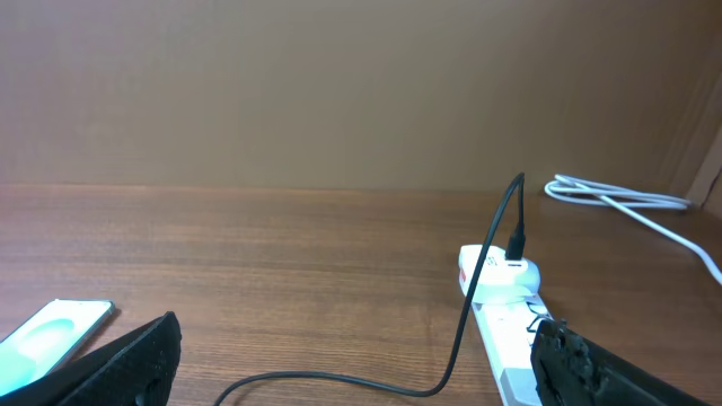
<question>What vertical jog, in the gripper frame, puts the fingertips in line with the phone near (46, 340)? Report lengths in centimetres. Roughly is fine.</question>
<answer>You need 17 centimetres down.</answer>
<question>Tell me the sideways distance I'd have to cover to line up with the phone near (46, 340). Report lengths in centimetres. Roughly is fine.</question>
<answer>Approximately 27 centimetres left.</answer>
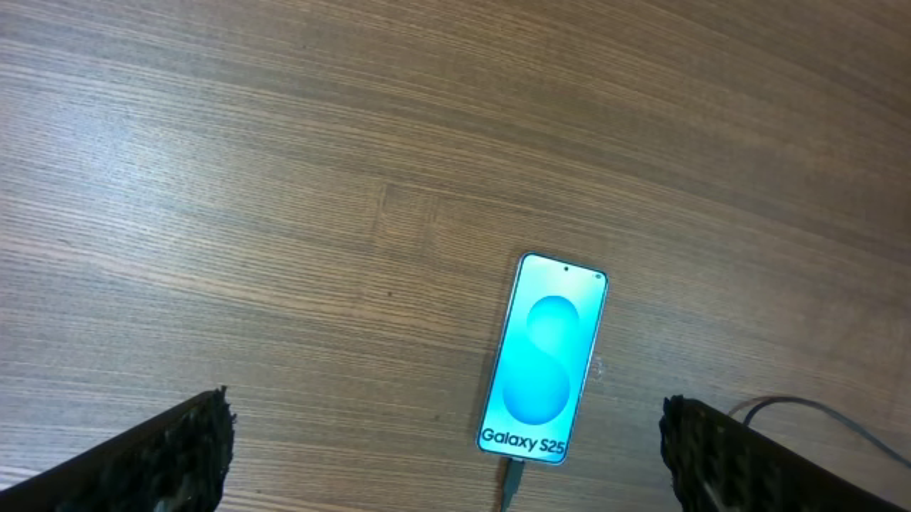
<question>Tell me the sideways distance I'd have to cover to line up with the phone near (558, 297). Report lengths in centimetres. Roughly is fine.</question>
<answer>Approximately 7 centimetres right.</answer>
